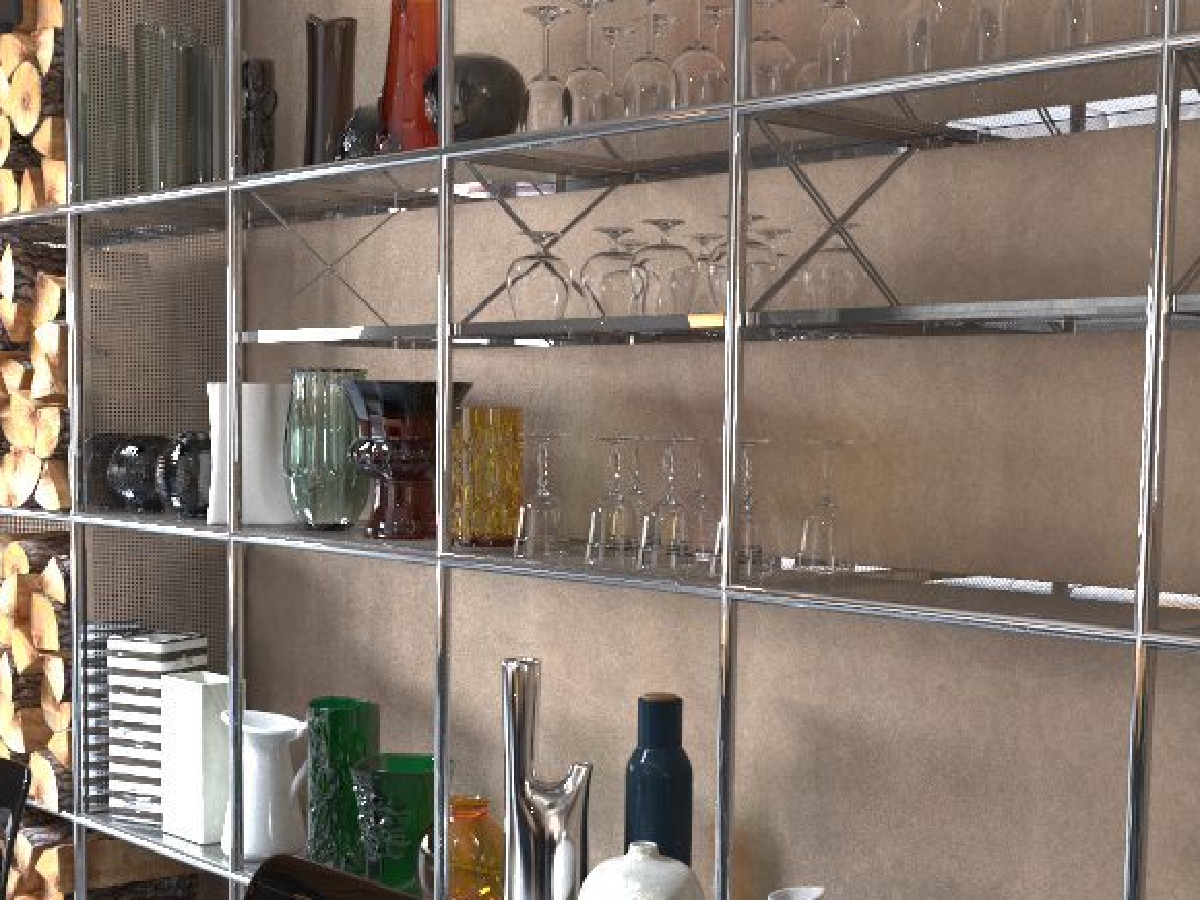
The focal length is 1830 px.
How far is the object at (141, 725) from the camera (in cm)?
347.0
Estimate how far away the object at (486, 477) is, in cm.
273.6
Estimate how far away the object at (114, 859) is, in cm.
363.7
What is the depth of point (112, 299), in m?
3.51
